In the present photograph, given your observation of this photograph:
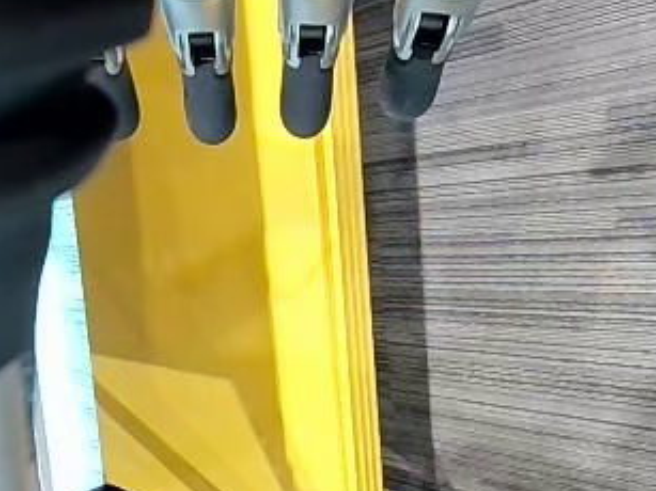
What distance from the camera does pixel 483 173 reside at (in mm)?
716

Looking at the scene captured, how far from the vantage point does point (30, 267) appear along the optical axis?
66 millimetres

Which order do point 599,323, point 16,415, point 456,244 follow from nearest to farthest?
point 16,415 → point 599,323 → point 456,244

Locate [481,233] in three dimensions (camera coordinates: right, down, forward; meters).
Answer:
(0.162, -0.013, 0.729)

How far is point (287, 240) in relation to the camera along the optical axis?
24.06 inches

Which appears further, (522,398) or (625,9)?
(522,398)

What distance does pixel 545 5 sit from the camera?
65.1 centimetres

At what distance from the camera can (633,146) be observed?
0.630 metres

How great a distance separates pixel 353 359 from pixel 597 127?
1.023 ft

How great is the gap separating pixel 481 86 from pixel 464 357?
0.295m

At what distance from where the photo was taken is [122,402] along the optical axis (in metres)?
0.827

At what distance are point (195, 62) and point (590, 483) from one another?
0.674 m

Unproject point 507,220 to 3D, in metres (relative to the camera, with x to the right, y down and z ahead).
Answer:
(0.183, -0.026, 0.710)

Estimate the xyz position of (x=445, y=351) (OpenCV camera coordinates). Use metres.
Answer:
(0.132, 0.119, 0.778)

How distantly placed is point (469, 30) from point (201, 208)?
1.075 ft

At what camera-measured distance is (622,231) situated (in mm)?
648

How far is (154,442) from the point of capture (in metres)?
0.798

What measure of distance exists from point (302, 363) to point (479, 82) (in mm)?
339

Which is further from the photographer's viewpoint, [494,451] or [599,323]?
[494,451]

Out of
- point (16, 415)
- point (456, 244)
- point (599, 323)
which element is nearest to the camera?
point (16, 415)

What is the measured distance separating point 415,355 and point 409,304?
6.2cm

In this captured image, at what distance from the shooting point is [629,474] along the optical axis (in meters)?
0.678

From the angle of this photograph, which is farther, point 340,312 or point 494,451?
point 494,451
